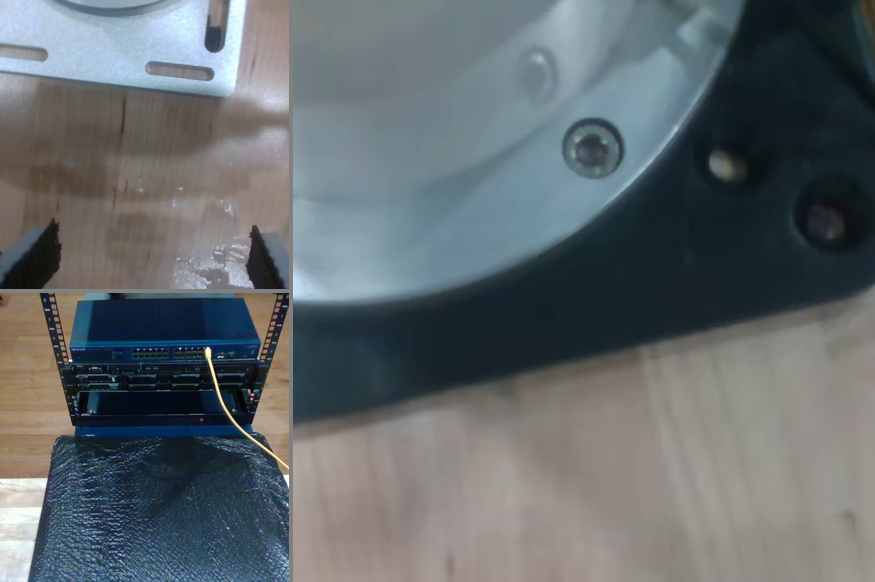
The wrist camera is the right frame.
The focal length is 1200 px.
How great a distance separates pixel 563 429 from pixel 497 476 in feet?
0.040

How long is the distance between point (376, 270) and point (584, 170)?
0.032 meters

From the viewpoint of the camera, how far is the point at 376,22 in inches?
4.99

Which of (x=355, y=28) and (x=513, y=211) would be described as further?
(x=513, y=211)

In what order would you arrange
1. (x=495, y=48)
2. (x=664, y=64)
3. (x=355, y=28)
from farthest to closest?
(x=664, y=64) → (x=495, y=48) → (x=355, y=28)

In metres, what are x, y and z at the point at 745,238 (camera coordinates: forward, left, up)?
(0.179, -0.024, 0.008)

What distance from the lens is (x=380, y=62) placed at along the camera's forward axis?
0.136m

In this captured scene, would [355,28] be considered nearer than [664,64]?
Yes

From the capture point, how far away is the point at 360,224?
0.166m

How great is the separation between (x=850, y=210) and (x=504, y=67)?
0.193ft

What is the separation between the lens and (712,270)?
0.584 ft

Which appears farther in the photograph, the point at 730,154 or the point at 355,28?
the point at 730,154

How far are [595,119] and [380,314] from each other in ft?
0.136

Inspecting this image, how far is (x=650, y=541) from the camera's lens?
17.4 centimetres

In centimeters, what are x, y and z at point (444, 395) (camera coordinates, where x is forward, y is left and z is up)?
(17.6, 2.1, -1.5)

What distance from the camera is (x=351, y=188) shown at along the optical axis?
165 millimetres

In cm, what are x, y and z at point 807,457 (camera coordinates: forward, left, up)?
(17.7, -3.3, -2.4)

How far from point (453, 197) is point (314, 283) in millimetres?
23

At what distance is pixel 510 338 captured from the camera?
6.88 inches

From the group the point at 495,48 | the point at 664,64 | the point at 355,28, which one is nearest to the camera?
the point at 355,28

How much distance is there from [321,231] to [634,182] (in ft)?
0.145

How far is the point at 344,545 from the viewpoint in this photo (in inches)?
6.74

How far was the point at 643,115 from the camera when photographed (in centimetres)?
17.1
